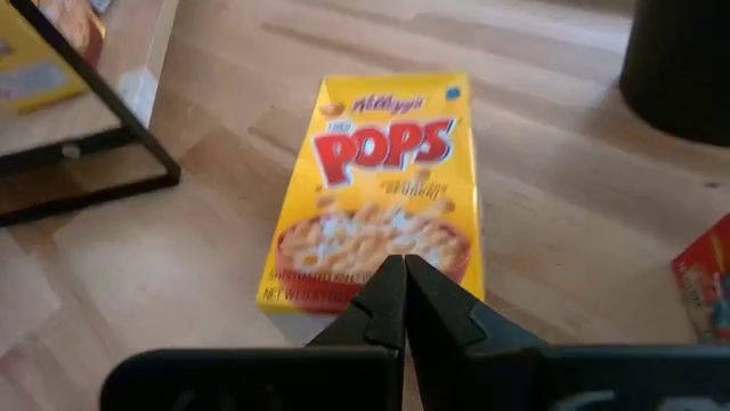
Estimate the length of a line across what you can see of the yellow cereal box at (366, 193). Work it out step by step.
True span: about 7.7 cm
Endpoints: (286, 196), (476, 189)
Span in pixels = sqrt((476 - 286)^2 + (196 - 189)^2) = 190 px
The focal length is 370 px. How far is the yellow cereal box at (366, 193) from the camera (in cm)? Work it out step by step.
Depth = focal length * true span / span in pixels = 370 * 7.7 / 190 = 15.0 cm
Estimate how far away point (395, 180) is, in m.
0.149
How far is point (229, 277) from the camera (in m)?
0.173
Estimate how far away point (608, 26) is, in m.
0.238
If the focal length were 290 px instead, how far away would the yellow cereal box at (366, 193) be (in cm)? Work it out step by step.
Depth = focal length * true span / span in pixels = 290 * 7.7 / 190 = 11.8 cm
